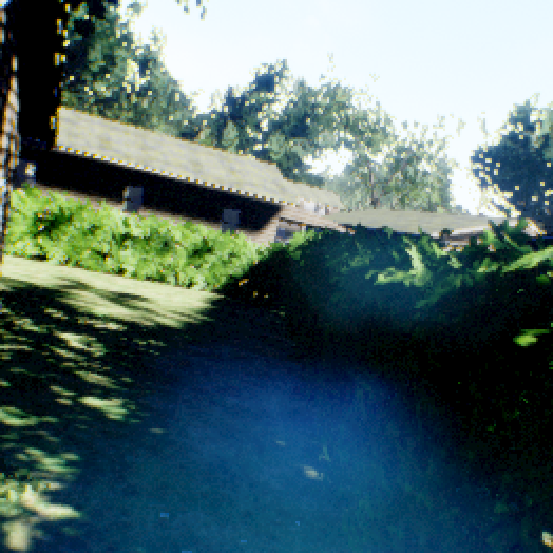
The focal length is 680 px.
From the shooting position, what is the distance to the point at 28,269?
22407 millimetres

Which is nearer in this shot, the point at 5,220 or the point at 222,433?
the point at 222,433

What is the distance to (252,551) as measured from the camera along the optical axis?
5884mm

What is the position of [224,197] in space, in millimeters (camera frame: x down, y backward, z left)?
(-3958, -36852, 2556)

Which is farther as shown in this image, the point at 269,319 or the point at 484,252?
the point at 269,319

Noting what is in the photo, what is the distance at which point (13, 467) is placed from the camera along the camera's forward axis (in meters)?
6.74

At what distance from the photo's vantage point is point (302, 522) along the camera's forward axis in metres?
6.71

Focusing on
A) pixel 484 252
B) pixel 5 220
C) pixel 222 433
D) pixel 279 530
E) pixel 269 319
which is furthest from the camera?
pixel 269 319

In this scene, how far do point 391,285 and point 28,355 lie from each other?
755cm

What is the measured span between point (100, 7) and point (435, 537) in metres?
24.2

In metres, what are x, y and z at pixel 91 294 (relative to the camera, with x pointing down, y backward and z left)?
(0.63, -19.77, 5.10)

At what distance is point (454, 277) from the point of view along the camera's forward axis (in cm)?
426

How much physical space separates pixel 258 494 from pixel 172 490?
0.94 meters

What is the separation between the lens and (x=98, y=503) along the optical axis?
20.9ft

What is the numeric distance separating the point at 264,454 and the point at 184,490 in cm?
181

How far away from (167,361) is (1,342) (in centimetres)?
282

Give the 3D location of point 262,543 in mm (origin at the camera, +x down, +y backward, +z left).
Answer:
(2495, -6086, 120)

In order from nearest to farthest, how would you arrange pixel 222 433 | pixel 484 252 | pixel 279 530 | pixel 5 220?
pixel 484 252 < pixel 279 530 < pixel 222 433 < pixel 5 220

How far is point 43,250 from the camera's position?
82.0ft

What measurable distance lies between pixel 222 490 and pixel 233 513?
576 mm

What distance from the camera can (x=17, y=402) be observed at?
29.3 feet

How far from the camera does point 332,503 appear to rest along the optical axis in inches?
290
